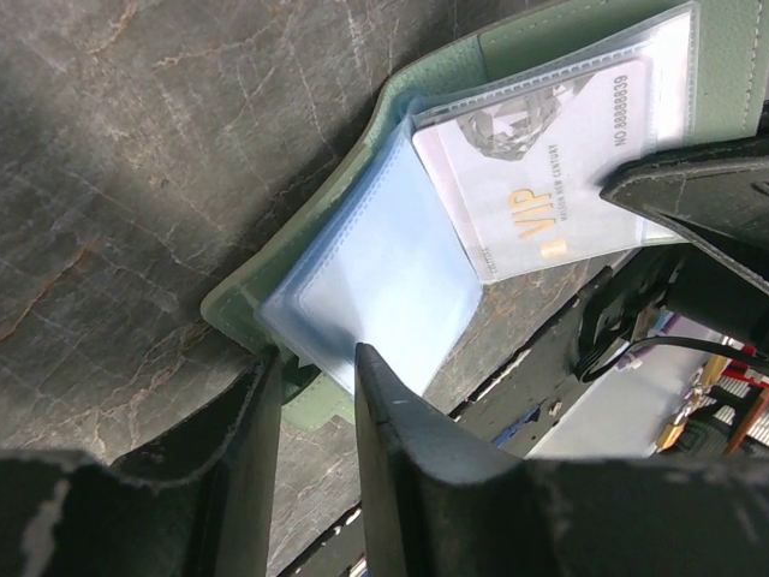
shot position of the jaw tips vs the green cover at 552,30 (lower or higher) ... lower
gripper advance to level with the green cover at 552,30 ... 0.04 meters
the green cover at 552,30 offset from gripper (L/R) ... 0.05 meters to the right
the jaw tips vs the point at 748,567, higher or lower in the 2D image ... higher
